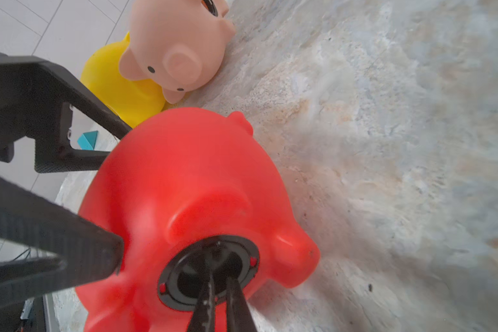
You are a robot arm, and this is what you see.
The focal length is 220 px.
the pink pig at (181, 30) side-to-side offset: 3.8 cm to the left
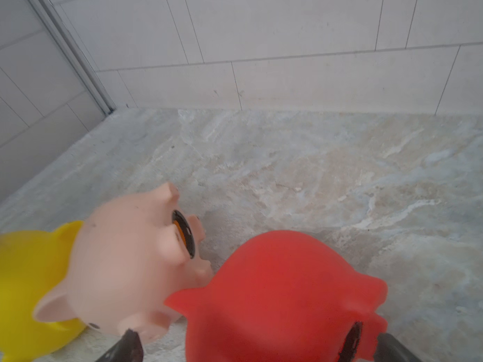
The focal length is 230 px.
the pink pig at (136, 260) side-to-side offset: 8.6 cm to the left
